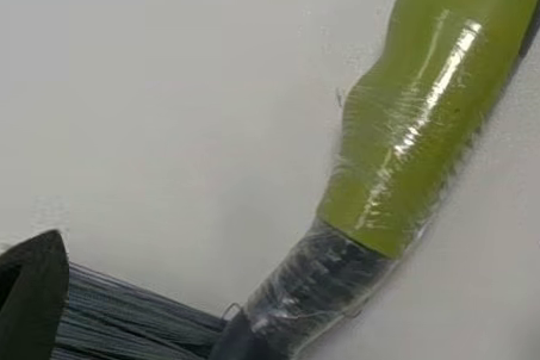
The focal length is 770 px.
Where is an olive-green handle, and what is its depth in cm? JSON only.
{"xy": [422, 98], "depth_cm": 15.5}
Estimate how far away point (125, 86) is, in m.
0.199
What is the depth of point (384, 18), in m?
0.181
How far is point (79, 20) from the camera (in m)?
0.198
